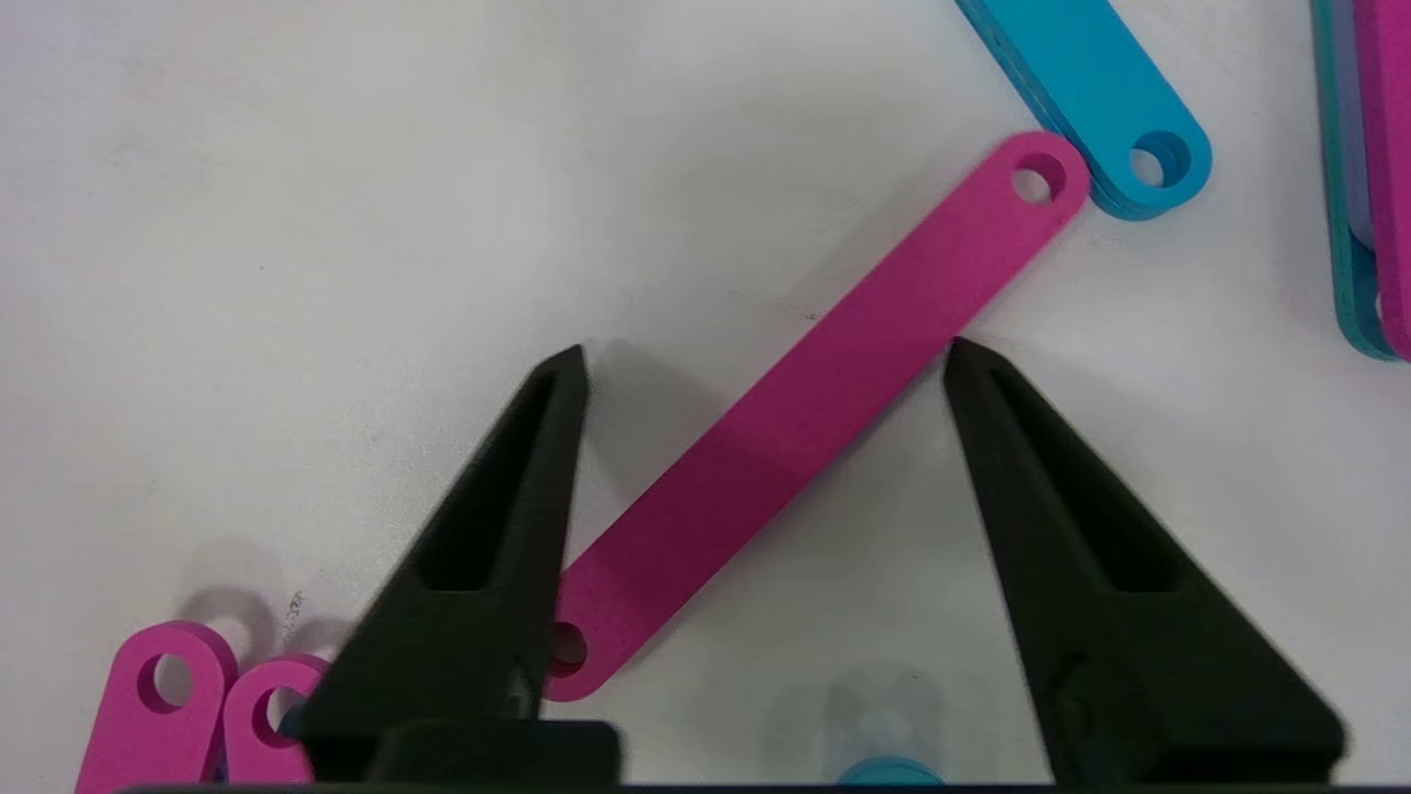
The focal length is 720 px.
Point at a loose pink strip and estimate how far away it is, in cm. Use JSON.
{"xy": [817, 409], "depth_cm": 11.6}
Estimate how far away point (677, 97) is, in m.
0.129
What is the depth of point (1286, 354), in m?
0.121
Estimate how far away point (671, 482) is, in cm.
11.6
